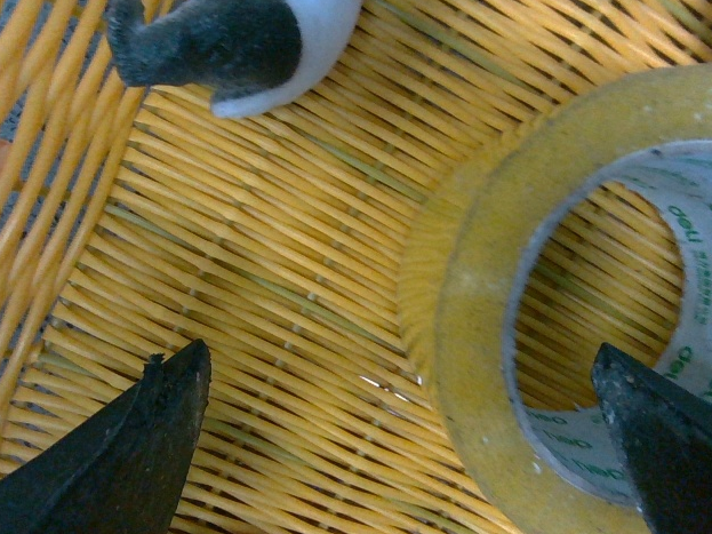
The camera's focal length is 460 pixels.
Prompt: Give me the depth of the spot at x=397, y=190. Answer in cm. Return JSON.
Response: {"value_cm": 13.5}

Prompt: Give me the depth of the spot at x=519, y=411. Answer in cm. Return JSON.
Response: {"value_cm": 9.2}

Prompt: Give me the depth of the spot at x=648, y=126. Answer in cm. Return JSON.
Response: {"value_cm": 8.9}

Prompt: Give me the depth of the spot at x=122, y=516. Answer in cm. Return JSON.
Response: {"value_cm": 7.0}

Prompt: Give me the depth of the spot at x=253, y=437. Answer in cm. Return JSON.
Response: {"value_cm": 13.6}

Prompt: Give me the depth of the spot at x=230, y=166. Answer in cm. Return JSON.
Response: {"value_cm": 12.8}

Prompt: I want to know how far the spot at x=613, y=172 is from the camera. Answer in cm. Return JSON.
Response: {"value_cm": 9.0}

